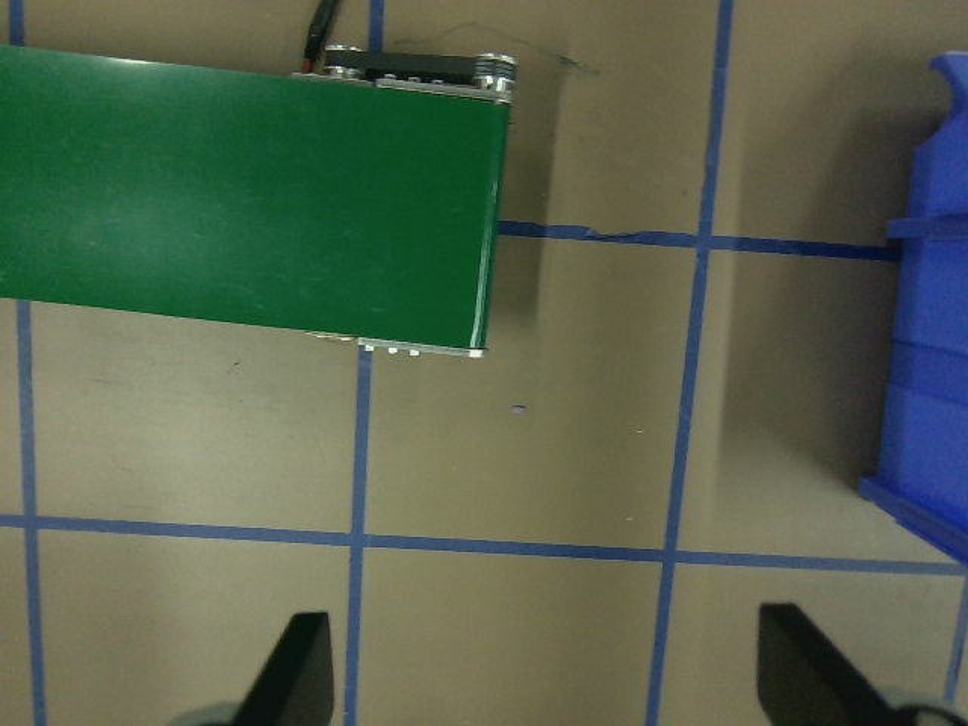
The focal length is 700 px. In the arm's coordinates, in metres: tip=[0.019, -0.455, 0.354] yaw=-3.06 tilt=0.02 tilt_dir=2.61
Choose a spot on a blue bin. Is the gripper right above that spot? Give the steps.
Blue bin: at (918, 484)
Going straight down, the gripper lands at: (498, 392)
Gap right in the picture ≈ 0.282 m
Gap up in the picture ≈ -0.059 m
Picture right, in the arm's axes = (cos(yaw), sin(yaw)) = (cos(-3.06), sin(-3.06)) = (-0.997, -0.082)
Picture up, in the arm's axes = (-sin(yaw), cos(yaw)) = (0.082, -0.997)
Move = gap right · picture right + gap up · picture up = 0.282 · (-0.997, -0.082) + (-0.059) · (0.082, -0.997) = (-0.286, 0.036) m
Target = tip + move = (0.019, -0.455) + (-0.286, 0.036) = (-0.267, -0.419) m
Length of the move = √((-0.286)² + 0.036²) = 0.288 m
Lined up (within 0.02 m)? 0.288 ≥ 0.02, so no
